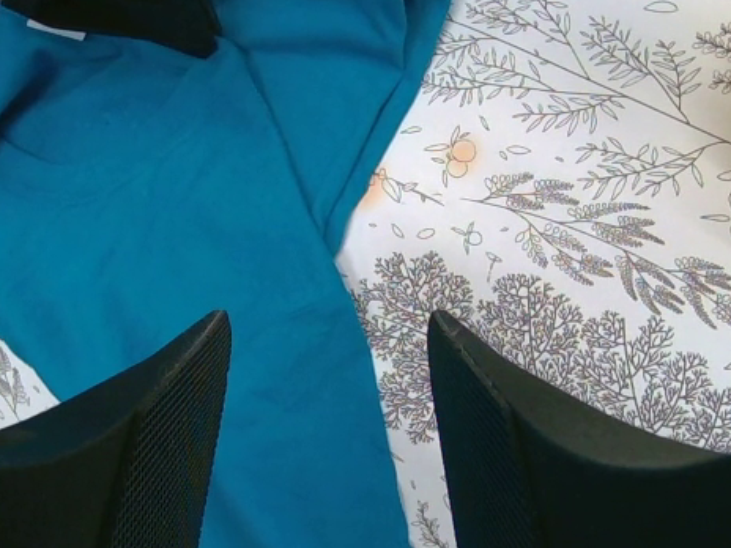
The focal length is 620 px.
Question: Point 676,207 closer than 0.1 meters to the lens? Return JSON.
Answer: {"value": false}

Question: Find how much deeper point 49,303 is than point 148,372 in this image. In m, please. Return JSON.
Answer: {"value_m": 0.193}

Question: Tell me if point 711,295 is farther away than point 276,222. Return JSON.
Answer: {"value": false}

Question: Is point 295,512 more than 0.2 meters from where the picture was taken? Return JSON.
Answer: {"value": true}

